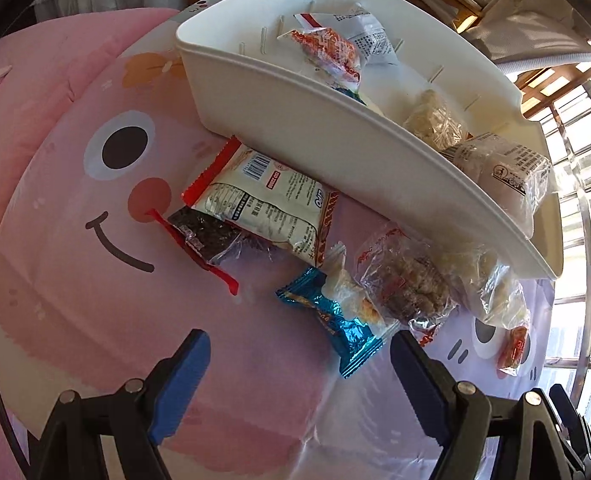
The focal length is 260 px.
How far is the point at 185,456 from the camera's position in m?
0.12

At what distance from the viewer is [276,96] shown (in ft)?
0.39

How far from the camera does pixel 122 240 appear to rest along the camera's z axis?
151 mm

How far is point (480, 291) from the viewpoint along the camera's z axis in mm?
133

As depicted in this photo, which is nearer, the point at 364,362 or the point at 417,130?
the point at 364,362

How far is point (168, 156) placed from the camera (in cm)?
17.2

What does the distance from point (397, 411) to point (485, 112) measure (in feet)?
1.19

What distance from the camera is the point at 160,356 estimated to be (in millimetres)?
138

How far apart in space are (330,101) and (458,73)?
265 mm

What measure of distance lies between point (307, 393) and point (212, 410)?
0.212 feet

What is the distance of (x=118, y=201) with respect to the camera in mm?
157

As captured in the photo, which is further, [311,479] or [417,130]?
[417,130]

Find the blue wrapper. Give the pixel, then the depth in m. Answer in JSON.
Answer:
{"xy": [333, 321], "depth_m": 0.141}

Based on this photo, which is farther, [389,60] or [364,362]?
[389,60]

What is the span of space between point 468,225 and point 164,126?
0.23m

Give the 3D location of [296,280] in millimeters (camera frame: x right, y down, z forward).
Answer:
(0, 24, 154)

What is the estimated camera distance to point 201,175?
0.14 metres

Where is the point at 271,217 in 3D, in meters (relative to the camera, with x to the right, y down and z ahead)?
(-0.013, -0.012, 0.140)
